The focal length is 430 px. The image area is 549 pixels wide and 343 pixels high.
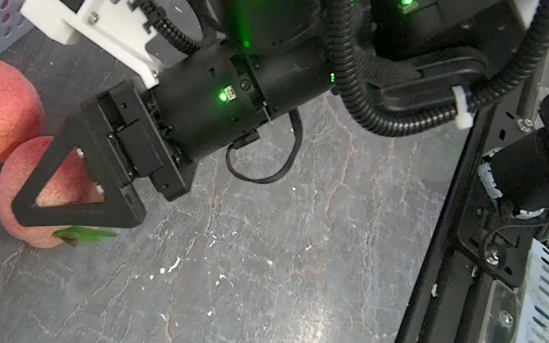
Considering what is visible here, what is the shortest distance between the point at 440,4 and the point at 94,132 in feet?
0.572

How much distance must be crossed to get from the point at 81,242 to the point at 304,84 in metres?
0.190

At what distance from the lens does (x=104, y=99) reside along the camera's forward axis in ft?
0.684

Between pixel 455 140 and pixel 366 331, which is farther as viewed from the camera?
pixel 455 140

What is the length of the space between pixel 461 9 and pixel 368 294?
0.246 meters

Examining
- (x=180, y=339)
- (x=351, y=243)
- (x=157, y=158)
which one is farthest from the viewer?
(x=351, y=243)

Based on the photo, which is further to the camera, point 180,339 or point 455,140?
point 455,140

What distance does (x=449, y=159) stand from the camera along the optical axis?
49.8 cm

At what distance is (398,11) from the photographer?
0.720 ft

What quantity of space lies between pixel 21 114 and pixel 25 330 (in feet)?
0.438

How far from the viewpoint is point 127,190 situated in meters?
0.216

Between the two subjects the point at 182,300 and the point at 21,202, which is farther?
the point at 182,300

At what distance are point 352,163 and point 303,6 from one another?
0.877 feet

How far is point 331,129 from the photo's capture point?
444 mm

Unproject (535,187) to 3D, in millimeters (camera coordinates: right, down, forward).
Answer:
(232, 10, 453)

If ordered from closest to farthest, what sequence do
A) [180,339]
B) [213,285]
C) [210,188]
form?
[180,339]
[213,285]
[210,188]

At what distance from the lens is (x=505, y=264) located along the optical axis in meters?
0.455

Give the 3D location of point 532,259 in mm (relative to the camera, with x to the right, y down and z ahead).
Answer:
(240, 76, 480)

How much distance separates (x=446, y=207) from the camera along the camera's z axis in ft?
1.547

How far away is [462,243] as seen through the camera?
44.3 centimetres

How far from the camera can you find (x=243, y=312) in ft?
1.096

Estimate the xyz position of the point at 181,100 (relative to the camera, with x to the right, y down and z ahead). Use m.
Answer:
(-0.052, -0.037, 0.227)

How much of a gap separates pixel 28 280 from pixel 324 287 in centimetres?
22.8
